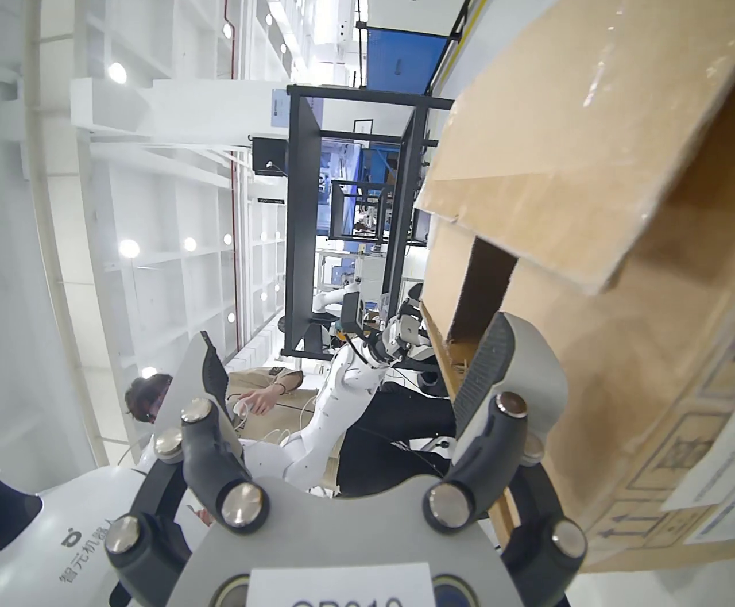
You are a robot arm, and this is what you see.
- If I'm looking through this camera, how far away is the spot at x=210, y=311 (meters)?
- 4.851m
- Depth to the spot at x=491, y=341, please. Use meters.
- 0.094m
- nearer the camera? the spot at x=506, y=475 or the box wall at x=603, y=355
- The spot at x=506, y=475
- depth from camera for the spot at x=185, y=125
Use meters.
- 3.004m
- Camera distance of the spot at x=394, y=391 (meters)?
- 1.016m
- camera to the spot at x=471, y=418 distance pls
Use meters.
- 0.081m
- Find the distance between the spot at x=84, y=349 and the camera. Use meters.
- 2.895m
